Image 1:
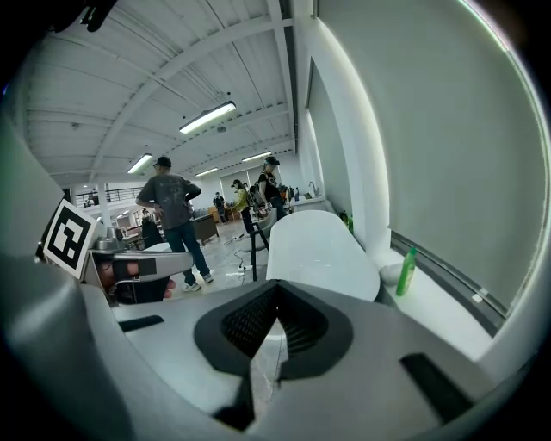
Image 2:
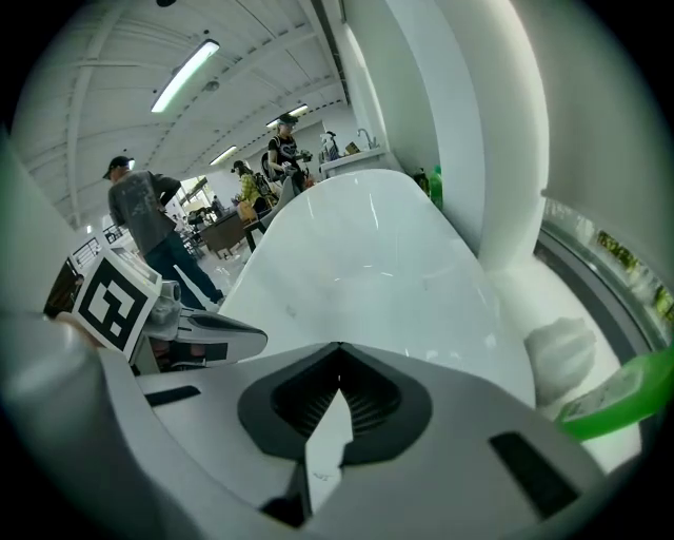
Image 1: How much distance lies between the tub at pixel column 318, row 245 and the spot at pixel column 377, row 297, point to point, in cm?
78.8cm
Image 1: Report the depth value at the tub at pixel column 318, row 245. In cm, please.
129.2cm
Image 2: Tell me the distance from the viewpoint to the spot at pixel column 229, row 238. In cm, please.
282.4cm
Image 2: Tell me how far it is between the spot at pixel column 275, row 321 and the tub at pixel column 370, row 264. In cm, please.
59.9cm
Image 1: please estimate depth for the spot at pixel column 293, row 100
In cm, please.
202.0cm
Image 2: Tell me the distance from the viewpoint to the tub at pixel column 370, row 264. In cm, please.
91.0cm
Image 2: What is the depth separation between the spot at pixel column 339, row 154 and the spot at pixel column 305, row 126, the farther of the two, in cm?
239.7cm
